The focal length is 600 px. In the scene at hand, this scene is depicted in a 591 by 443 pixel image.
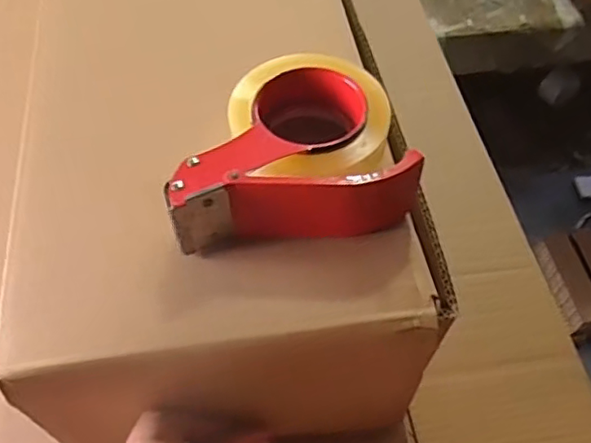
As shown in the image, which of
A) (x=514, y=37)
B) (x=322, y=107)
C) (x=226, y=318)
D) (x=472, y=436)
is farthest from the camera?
(x=514, y=37)

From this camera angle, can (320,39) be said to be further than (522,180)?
No

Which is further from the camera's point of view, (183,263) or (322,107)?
(322,107)

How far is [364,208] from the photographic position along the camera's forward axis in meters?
0.41

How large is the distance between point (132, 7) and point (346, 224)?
31.7 cm

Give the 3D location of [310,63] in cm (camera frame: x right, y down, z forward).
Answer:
(1.1, -11.4, 42.9)

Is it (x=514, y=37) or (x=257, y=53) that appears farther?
(x=514, y=37)

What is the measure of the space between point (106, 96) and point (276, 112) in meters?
0.16

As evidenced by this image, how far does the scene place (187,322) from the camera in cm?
38.1

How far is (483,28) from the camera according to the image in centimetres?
93.3

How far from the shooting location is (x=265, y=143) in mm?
393

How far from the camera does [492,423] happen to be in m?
0.53

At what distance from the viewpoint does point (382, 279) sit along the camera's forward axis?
1.339ft

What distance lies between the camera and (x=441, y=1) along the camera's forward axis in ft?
3.17

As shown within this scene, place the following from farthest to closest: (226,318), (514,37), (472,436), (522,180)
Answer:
(522,180)
(514,37)
(472,436)
(226,318)

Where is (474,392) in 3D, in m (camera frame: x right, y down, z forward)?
(0.163, 0.156, 0.542)

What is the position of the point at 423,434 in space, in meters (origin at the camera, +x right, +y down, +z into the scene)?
(0.115, 0.191, 0.535)

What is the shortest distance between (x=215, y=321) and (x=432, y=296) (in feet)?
0.48

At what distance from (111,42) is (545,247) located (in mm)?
1063

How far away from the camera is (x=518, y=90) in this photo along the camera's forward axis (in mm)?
1240

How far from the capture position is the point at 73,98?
0.50 meters

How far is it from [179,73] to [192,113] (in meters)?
0.06

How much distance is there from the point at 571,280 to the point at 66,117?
111.4 centimetres
